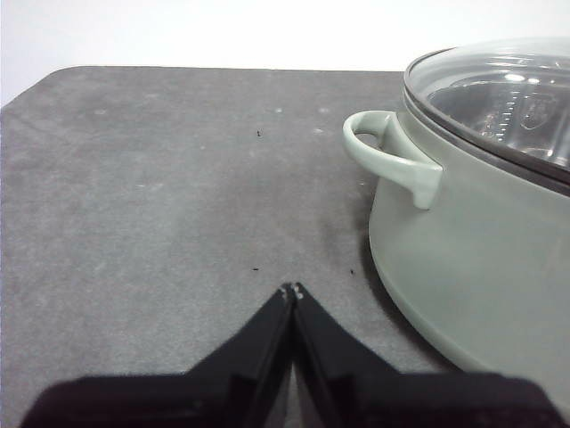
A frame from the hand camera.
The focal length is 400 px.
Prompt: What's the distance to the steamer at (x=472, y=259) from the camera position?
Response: about 19.3 cm

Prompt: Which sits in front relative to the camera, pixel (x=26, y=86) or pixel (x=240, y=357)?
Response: pixel (x=240, y=357)

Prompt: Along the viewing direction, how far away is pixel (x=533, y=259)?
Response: about 17.0 cm

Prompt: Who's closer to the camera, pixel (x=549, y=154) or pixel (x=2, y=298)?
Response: pixel (x=2, y=298)

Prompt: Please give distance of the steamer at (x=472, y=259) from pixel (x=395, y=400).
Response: about 15.8 cm

